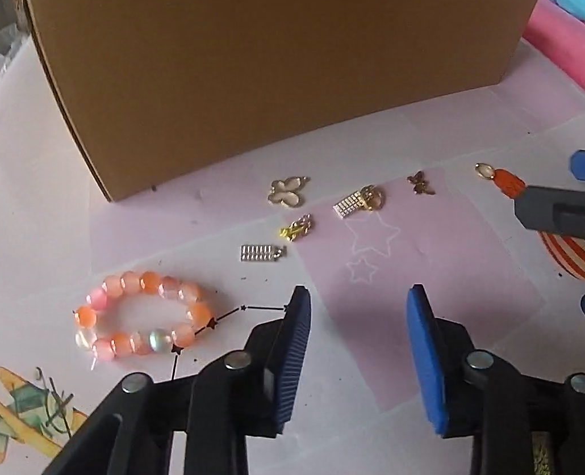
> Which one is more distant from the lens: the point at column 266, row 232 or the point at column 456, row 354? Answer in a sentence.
The more distant is the point at column 266, row 232.
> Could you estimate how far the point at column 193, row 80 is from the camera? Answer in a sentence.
I'd estimate 12.9 centimeters.
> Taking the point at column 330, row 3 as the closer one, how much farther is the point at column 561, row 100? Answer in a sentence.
Depth difference is 9.9 centimeters.
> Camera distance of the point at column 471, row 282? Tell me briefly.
13.9 centimeters, roughly.
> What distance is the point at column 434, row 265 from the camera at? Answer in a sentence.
It's 14.4 centimeters away.
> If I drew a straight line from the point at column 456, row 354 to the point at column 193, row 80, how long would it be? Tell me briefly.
Straight line: 13.5 centimeters.
